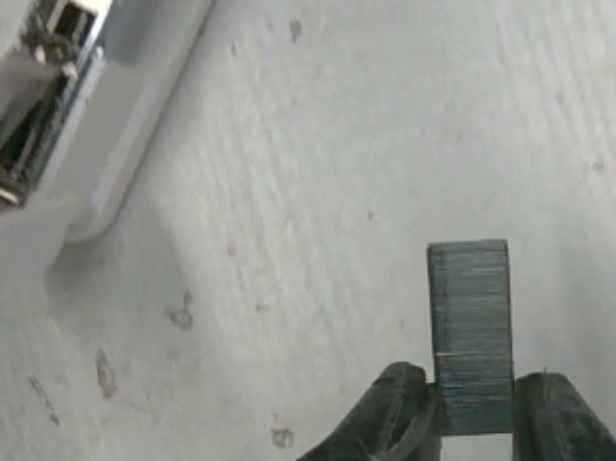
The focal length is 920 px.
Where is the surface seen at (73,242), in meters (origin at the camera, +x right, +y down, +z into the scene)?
(-0.054, 0.003, 0.233)

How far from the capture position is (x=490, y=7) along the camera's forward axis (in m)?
0.21

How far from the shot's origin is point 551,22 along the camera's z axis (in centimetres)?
20.4

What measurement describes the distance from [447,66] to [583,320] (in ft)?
0.21

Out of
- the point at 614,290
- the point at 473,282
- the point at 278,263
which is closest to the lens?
the point at 473,282

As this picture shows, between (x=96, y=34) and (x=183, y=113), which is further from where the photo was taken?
(x=183, y=113)

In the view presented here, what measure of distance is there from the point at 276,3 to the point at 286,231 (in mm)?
53

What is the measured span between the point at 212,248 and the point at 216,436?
1.75 inches

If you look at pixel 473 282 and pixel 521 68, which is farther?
pixel 521 68

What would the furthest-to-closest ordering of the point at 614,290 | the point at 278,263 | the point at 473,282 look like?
the point at 278,263, the point at 614,290, the point at 473,282

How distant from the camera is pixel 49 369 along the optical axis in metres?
0.23

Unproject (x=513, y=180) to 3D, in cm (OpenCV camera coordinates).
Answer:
(4.7, -1.1, 20.6)

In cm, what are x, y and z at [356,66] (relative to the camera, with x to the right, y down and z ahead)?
(1.2, -3.8, 21.5)

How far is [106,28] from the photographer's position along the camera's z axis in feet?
0.66

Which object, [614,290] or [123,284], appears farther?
[123,284]

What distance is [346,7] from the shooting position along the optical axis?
0.22m

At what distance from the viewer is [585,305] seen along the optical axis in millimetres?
201

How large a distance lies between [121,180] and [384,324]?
0.07 meters

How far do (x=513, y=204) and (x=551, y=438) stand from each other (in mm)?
108

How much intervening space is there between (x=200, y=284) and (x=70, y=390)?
4.1 centimetres

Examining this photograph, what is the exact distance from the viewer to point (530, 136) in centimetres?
20.5

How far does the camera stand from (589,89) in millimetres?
202

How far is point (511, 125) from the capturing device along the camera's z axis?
206 millimetres
